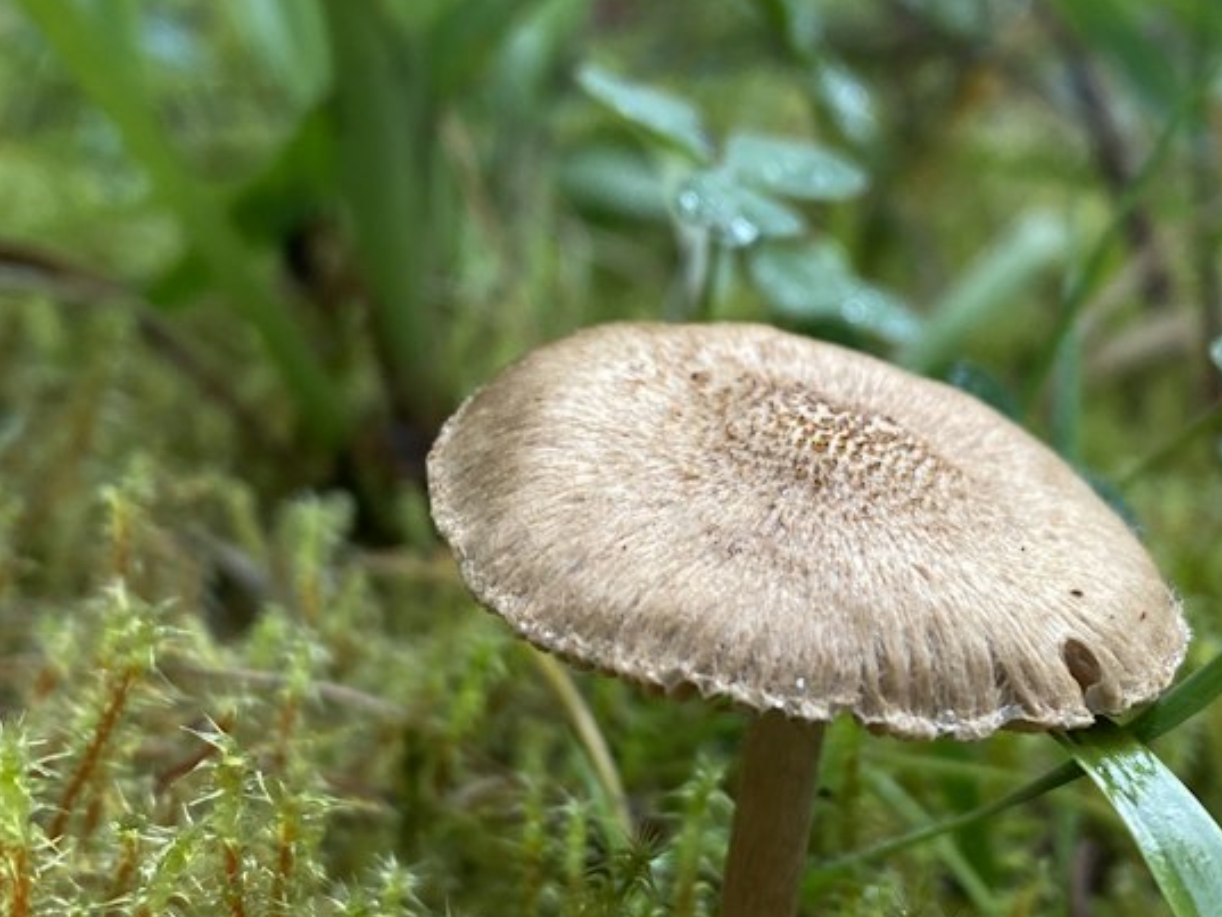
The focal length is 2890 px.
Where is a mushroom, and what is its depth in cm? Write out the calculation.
Location: (788, 590)
Edge pixels: (529, 353), (984, 736)
Span in the image = √((984 − 529)² + (736 − 353)²) = 595 px
Physical span ≈ 3.3 cm
Depth = focal length × physical span / span in the image = 2890 × 3.3 / 595 = 16.0 cm
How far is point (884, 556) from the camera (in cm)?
15.6
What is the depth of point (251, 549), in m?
0.222
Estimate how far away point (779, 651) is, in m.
0.150
